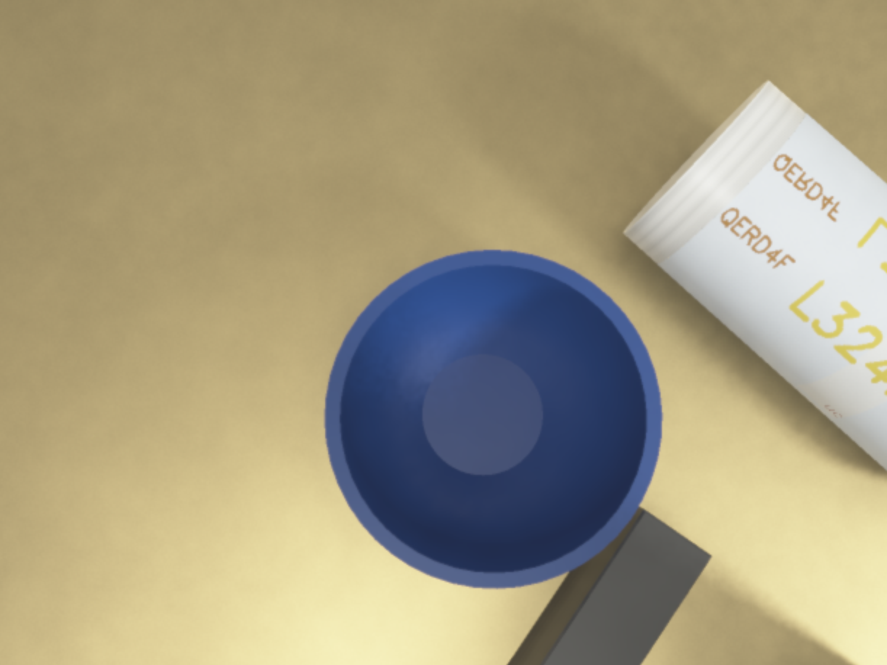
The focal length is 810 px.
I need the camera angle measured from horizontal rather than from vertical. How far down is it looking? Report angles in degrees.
Roughly 85°.
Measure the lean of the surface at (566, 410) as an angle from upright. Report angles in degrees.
Roughly 52°.
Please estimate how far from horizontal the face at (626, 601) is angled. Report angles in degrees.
Roughly 0°.
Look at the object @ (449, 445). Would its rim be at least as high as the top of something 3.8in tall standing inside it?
No.
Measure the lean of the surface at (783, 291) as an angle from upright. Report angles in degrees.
Roughly 46°.
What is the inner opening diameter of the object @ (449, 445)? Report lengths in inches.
Roughly 3.6in.
